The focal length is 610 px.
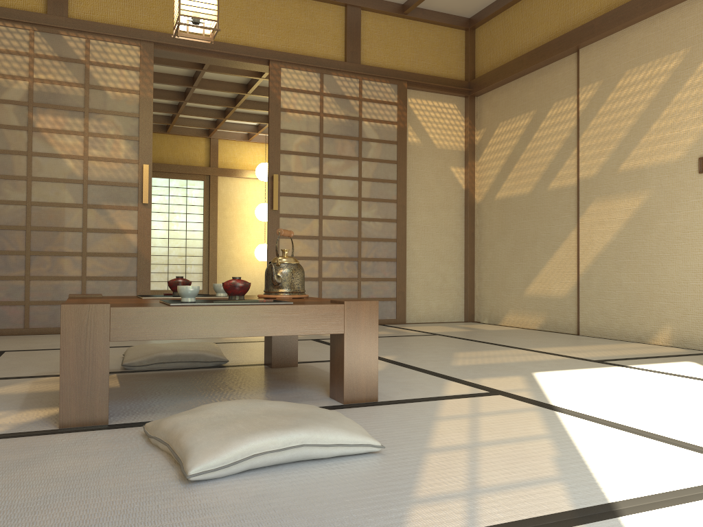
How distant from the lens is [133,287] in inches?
184

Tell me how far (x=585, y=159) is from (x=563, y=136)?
0.36m

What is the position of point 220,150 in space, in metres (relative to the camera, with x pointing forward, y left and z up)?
(10.99, 2.37, 2.04)

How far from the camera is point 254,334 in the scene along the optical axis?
6.37ft

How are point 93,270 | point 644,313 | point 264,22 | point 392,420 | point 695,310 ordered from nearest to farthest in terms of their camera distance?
point 392,420, point 695,310, point 644,313, point 93,270, point 264,22

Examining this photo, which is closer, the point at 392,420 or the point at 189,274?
the point at 392,420

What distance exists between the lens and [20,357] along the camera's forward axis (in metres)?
3.19

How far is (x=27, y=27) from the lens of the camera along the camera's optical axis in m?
4.41

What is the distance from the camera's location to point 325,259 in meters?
5.31

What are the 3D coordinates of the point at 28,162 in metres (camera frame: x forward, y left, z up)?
(4.40, 2.34, 0.73)

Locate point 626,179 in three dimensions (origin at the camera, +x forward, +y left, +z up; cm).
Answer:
(432, -195, 60)

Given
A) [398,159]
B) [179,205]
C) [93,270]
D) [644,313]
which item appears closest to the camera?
[644,313]

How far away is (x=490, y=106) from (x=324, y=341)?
3.10m

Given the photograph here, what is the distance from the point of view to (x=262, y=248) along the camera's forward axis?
34.7 feet

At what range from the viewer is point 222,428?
4.63ft

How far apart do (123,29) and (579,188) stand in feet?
12.3

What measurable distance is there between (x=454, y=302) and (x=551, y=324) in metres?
1.14

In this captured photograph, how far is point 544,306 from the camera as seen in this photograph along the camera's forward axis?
511 centimetres

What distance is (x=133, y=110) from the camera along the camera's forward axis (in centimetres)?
471

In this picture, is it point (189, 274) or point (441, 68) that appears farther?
point (189, 274)

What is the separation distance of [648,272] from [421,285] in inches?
84.9

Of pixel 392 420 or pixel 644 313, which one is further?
pixel 644 313

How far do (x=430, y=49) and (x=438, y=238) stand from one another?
72.1 inches
